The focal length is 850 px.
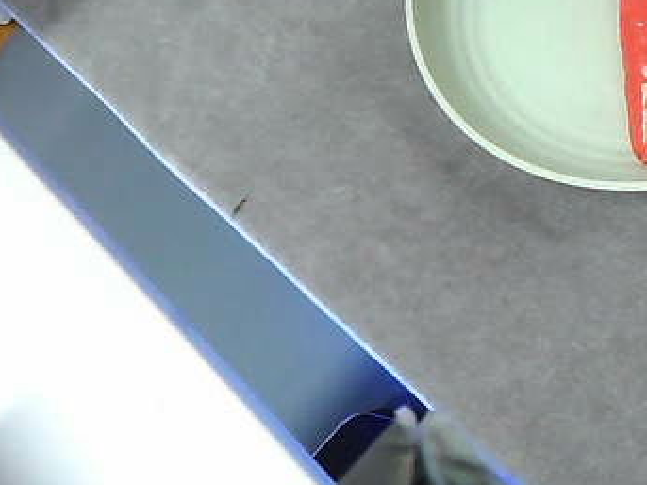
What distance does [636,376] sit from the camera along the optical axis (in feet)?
0.96

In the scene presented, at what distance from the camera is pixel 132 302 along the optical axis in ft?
1.33

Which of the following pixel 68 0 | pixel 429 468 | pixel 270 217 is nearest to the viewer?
pixel 429 468

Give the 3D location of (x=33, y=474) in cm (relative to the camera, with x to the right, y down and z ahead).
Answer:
(-12.9, 10.5, 39.7)

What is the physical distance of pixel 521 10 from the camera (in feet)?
1.18

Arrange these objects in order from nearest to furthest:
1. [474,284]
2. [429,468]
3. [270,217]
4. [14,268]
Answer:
[429,468] < [474,284] < [270,217] < [14,268]

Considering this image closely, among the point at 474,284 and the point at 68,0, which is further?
the point at 68,0

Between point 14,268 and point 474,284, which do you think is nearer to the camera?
point 474,284

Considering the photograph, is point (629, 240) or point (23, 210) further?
point (23, 210)

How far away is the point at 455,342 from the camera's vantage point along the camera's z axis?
328mm

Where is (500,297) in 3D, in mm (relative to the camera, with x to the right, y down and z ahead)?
(69, 21, 325)

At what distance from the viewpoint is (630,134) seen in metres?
0.31

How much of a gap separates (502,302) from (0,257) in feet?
0.85

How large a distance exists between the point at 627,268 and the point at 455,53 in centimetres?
12.0

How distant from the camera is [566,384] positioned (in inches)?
11.96

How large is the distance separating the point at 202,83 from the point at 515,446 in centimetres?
22.9

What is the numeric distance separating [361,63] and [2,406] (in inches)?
9.08

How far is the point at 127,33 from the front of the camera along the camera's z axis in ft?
1.48

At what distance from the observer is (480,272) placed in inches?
13.07

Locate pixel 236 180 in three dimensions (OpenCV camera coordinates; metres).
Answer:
(-0.039, -0.028, 0.395)

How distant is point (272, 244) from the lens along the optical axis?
14.80 inches

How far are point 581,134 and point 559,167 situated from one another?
2.0 centimetres
